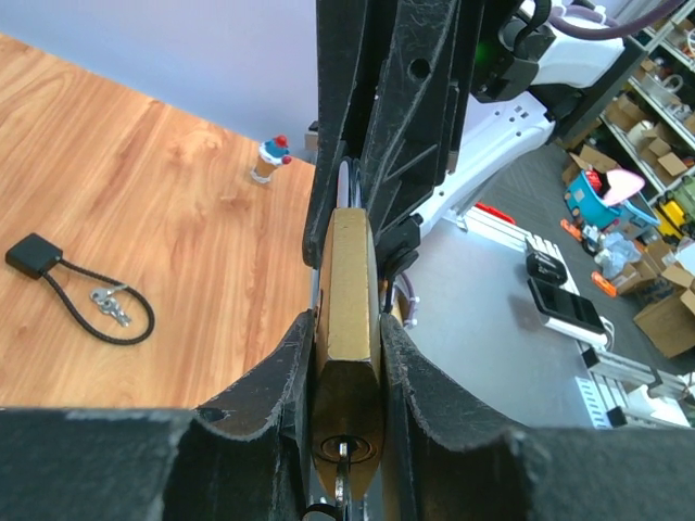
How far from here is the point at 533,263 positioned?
88.6 cm

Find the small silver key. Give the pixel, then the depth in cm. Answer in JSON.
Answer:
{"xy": [341, 479], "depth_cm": 10.4}

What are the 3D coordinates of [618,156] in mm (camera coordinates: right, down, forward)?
(2519, -964, 4307)

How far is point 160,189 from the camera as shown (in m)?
0.571

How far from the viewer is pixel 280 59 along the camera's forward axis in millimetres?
712

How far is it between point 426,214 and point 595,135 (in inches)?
185.70

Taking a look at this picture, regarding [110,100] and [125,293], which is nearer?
[125,293]

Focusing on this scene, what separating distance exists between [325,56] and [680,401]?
38.53 inches

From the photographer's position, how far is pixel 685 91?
410.5 cm

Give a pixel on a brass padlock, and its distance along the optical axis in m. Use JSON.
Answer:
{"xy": [346, 282], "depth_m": 0.103}

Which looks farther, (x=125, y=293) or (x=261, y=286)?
(x=261, y=286)

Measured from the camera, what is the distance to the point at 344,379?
9.1 cm

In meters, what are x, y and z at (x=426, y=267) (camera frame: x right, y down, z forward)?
(0.124, 0.011, 0.738)

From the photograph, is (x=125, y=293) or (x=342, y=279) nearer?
(x=342, y=279)

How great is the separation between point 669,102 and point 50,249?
16.470 ft

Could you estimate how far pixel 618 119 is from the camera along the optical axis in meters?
4.371

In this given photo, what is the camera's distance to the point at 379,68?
0.187 m

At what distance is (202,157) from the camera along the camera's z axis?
0.648 metres

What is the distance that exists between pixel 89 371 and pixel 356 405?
1.247 feet
